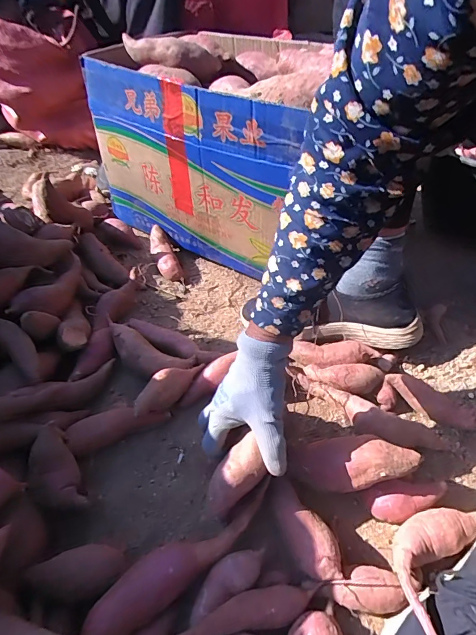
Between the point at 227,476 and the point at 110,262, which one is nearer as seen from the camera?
the point at 227,476

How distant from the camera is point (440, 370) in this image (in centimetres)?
52.9

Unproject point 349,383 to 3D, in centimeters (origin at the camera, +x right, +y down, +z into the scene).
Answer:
(13.6, 8.1, 47.4)

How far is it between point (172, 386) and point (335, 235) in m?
0.270

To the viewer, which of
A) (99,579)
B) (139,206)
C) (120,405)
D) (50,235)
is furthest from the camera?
(139,206)

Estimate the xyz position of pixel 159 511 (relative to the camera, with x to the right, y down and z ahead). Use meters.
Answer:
(-0.082, 0.201, 0.402)

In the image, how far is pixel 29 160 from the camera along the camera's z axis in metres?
1.048

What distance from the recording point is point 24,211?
1.909ft

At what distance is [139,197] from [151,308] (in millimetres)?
224

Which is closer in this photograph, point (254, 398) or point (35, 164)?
point (254, 398)

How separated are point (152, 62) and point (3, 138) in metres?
0.689

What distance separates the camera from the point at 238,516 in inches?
14.75

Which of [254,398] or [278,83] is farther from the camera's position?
[278,83]

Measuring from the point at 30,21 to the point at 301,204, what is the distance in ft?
3.333

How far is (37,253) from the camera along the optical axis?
54.8 centimetres

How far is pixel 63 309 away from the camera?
1.835ft

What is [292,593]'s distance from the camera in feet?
1.118

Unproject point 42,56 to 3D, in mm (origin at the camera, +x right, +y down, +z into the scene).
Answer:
(-457, -611, 906)

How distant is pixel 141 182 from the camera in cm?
67.7

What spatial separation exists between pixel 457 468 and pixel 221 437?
0.282 m

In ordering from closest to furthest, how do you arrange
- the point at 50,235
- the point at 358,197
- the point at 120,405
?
1. the point at 358,197
2. the point at 120,405
3. the point at 50,235

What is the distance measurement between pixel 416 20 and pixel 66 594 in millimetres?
470

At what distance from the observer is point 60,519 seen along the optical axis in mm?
372
